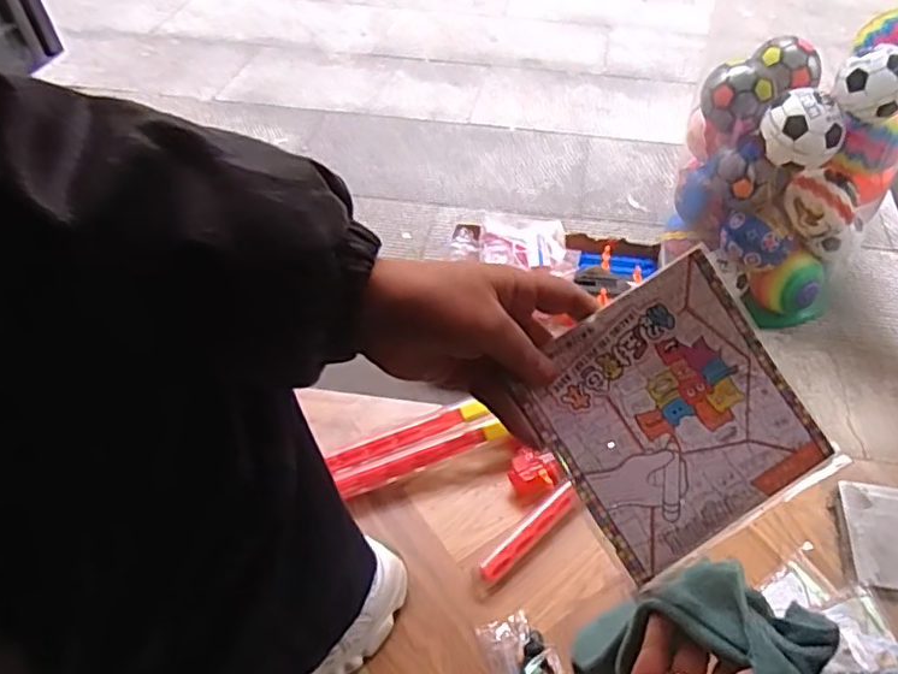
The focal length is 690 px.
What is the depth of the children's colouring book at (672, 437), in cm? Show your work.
Endpoints: (598, 311), (740, 525)
True span ≈ 14.9 cm
Span in the image = √((740 − 598)² + (525 − 311)²) = 257 px
Distance = focal length × true span / span in the image = 690 × 14.9 / 257 = 40.0 cm
